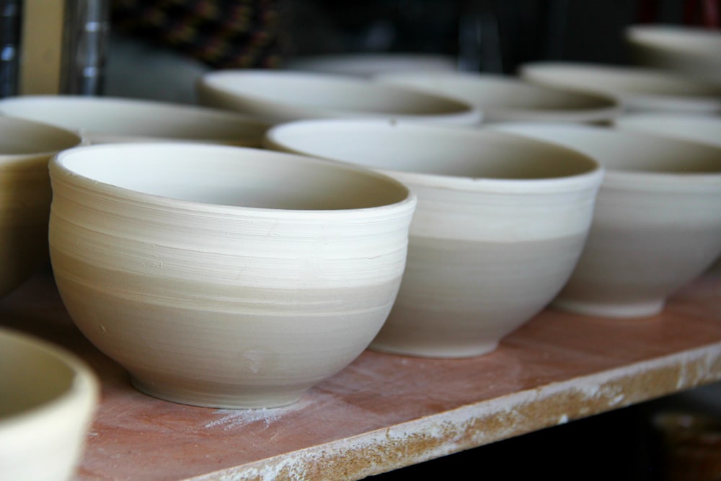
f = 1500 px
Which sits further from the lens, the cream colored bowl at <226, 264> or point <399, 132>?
point <399, 132>

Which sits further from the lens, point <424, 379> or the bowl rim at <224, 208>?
point <424, 379>

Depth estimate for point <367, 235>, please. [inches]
23.5 in

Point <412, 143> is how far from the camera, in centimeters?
82.5 cm

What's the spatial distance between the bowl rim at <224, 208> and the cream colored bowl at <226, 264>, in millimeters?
22 mm

